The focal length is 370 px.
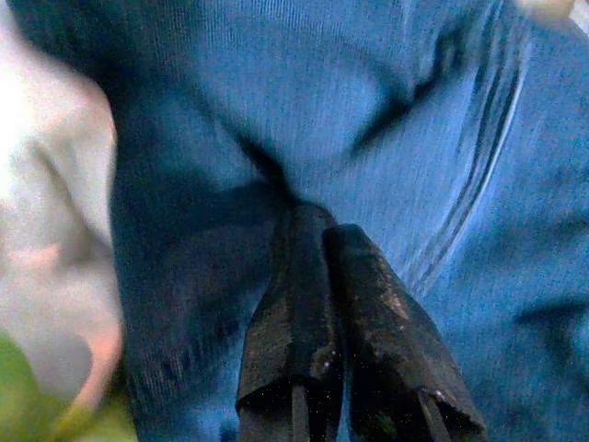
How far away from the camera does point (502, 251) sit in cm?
11.9

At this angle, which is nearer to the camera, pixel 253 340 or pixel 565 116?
pixel 253 340

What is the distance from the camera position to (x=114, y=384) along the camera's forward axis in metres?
0.10

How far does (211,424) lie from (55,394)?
0.04 meters

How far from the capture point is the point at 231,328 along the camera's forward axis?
0.312ft

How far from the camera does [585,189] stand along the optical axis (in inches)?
4.83

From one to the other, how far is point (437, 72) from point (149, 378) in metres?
0.12

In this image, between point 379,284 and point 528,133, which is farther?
point 528,133

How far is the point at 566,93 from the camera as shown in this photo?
0.12 meters

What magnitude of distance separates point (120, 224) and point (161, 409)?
0.05 meters

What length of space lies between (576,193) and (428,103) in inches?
2.40

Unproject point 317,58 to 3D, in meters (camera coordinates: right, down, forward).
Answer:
(0.006, -0.042, 0.100)

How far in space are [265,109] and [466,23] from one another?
67mm

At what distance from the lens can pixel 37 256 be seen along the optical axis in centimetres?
10.3

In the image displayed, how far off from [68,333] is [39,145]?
5.3 cm

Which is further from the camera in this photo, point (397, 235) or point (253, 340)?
point (397, 235)

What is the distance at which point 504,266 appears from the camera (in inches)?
4.65

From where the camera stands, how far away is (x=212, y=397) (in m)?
0.10

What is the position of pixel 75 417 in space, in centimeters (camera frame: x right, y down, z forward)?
(-5.4, 5.0, 9.2)

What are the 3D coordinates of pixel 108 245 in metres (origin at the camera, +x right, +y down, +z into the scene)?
(-0.054, 0.008, 0.108)

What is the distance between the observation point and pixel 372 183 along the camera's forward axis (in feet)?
0.35
